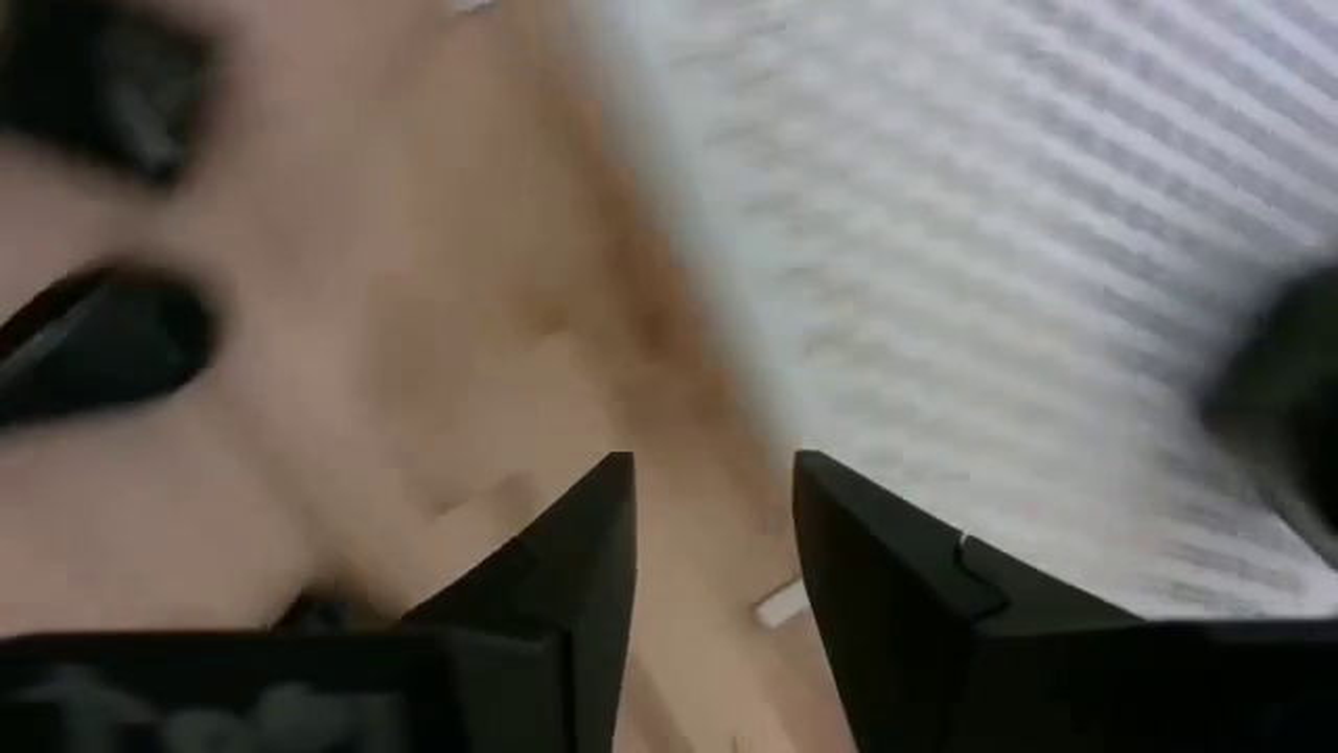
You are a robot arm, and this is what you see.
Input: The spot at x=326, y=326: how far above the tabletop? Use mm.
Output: 0
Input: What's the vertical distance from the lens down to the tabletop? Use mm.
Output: 288
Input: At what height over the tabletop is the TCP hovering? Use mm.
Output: 190
